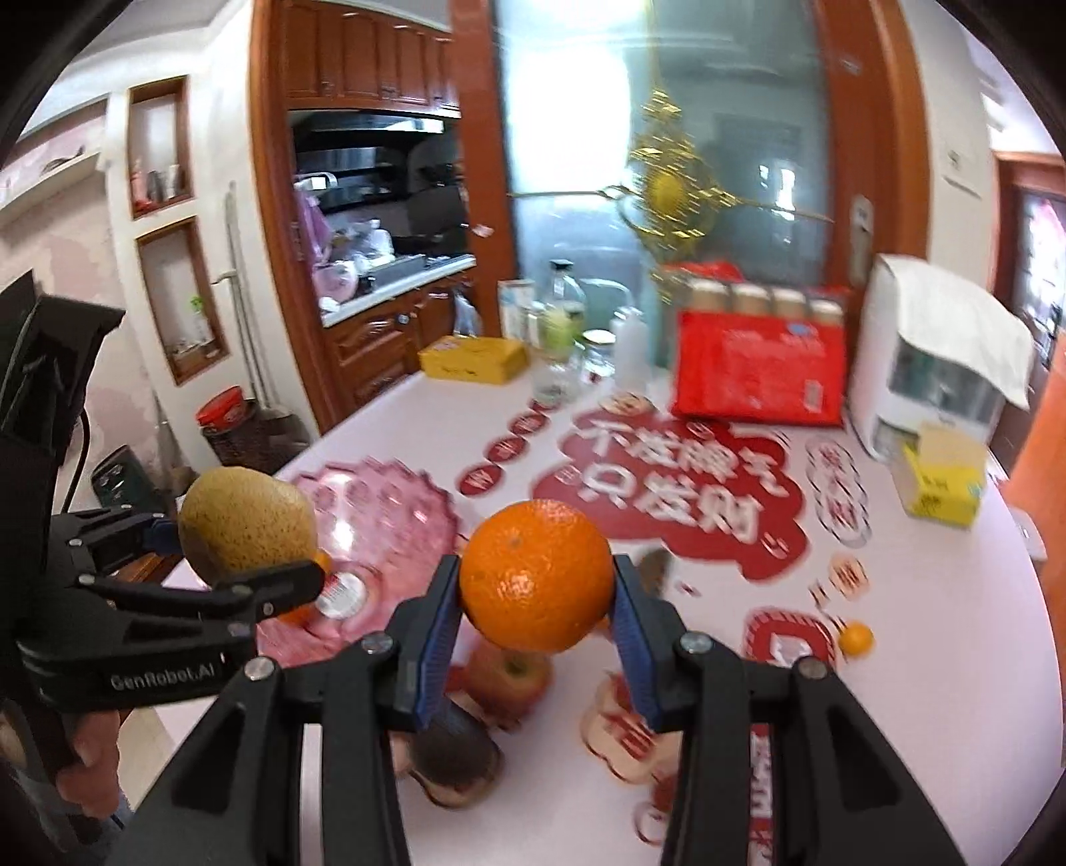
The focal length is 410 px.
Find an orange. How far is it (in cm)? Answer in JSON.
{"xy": [538, 566], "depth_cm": 9.5}
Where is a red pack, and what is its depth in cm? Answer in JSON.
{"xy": [741, 368], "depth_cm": 50.9}
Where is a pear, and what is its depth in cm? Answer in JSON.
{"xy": [242, 518], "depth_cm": 12.8}
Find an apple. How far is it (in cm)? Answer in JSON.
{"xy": [505, 683], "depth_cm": 24.0}
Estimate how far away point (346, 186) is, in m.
1.617
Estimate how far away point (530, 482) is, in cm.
48.5
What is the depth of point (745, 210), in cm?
52.6
